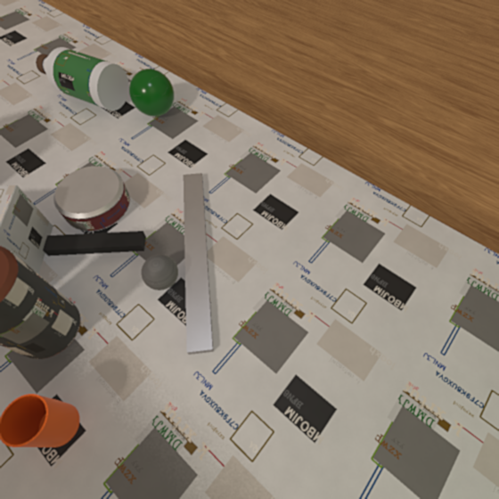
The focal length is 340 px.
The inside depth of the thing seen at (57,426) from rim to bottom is 5.5 centimetres.
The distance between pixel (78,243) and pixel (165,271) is 12.6 centimetres.
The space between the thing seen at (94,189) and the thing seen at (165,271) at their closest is 8.6 centimetres.
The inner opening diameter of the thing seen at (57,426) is 3.4 centimetres.
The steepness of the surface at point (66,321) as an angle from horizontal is 90°.
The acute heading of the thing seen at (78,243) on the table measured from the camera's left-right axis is 3°.
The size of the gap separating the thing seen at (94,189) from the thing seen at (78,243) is 0.9 centimetres.
